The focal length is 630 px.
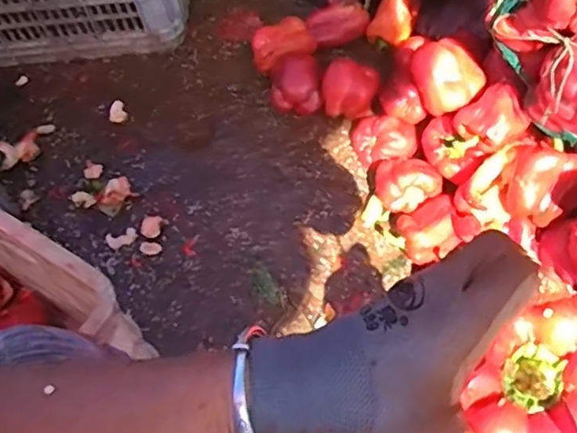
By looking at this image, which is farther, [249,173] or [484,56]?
[249,173]

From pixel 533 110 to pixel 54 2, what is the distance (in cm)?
78.2

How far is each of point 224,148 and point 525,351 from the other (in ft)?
2.46

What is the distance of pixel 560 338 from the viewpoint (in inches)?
11.81

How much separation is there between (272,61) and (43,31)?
415 mm

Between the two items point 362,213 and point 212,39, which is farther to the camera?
point 212,39

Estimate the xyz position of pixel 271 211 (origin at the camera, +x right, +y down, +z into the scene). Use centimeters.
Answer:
(-2.4, -0.9, 92.6)

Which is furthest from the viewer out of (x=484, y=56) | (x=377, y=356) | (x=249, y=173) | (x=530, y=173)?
(x=249, y=173)

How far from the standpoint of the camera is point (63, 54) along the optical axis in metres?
1.14

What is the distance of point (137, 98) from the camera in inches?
42.55

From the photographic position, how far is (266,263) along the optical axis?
897mm

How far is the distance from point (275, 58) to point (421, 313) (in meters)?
0.78

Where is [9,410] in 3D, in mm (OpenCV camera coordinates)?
(-119, 83, 288)

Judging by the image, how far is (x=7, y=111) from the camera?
1098 mm

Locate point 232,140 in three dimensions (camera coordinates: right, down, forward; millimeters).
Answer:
(-88, -123, 1010)

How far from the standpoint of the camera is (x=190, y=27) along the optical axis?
115.7 cm

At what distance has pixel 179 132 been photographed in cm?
103.3

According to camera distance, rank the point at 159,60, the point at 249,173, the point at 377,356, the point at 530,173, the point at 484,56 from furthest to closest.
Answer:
the point at 159,60 → the point at 249,173 → the point at 484,56 → the point at 530,173 → the point at 377,356

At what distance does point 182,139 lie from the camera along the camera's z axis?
1.02 meters

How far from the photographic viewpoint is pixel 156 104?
3.506 feet

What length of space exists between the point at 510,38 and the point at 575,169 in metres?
0.19

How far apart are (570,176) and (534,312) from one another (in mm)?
514

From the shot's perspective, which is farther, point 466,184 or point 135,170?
point 135,170
